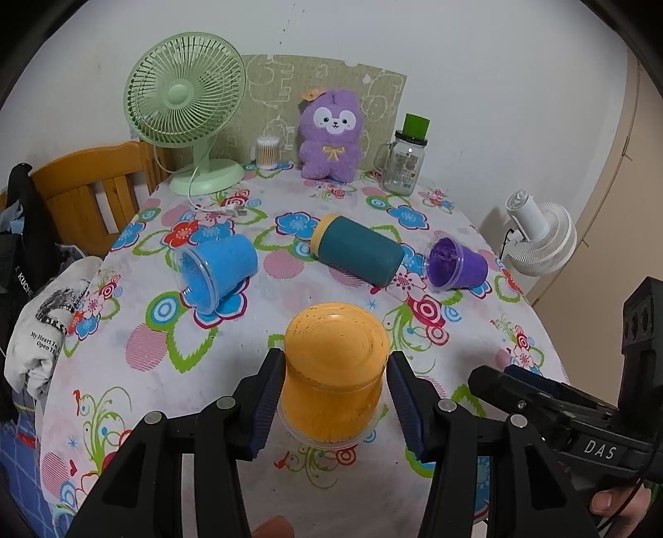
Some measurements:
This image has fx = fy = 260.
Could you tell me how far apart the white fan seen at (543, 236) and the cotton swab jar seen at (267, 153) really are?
823mm
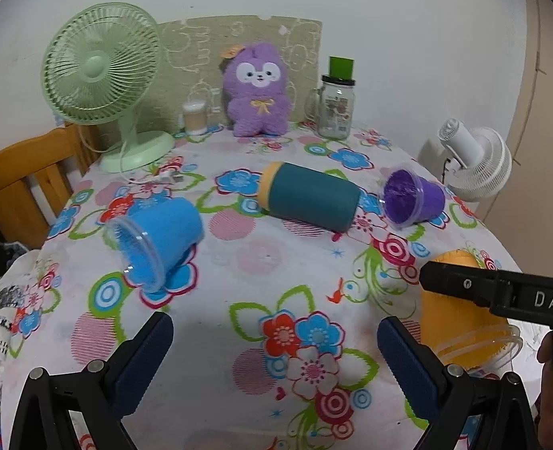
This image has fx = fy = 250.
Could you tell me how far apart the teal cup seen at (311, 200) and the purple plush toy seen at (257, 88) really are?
323mm
